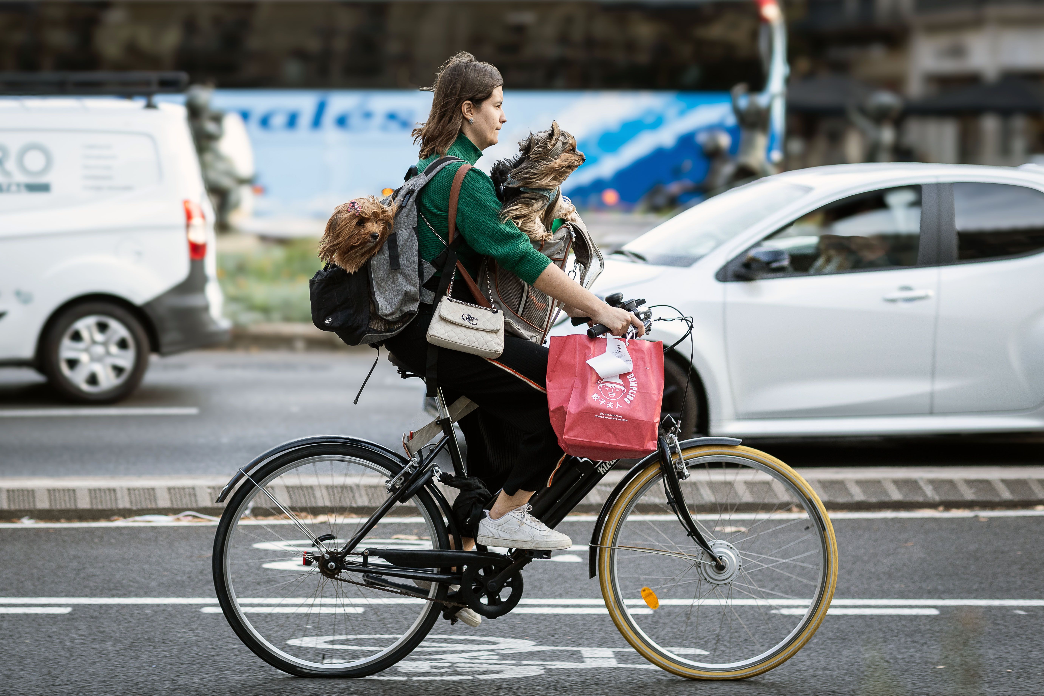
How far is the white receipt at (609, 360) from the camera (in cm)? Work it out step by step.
Edge pixels: (625, 342), (597, 373)
True span ~ 11.8 cm
Span in the image = sqrt((625 - 597)**2 + (373 - 342)**2) = 42 px
Focal length ~ 2530 px
Distance from the camera = focal length * true span / span in the image = 2530 * 11.8 / 42 = 710.8 cm
